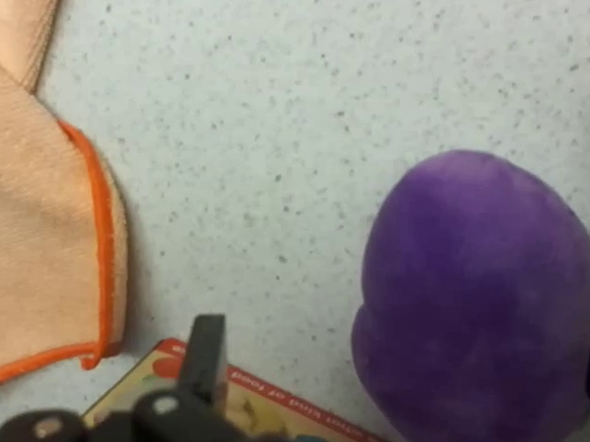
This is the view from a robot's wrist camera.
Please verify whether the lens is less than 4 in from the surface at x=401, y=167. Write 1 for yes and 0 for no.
0
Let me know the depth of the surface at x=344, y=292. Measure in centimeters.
It's about 23.0 cm away.
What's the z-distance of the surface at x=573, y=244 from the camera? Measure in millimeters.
The depth is 171 mm.
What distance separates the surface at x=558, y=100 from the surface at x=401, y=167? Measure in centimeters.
It's about 4.9 cm.
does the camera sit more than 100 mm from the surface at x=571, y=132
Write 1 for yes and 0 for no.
1
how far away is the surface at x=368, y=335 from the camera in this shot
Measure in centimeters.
The depth is 18.9 cm.
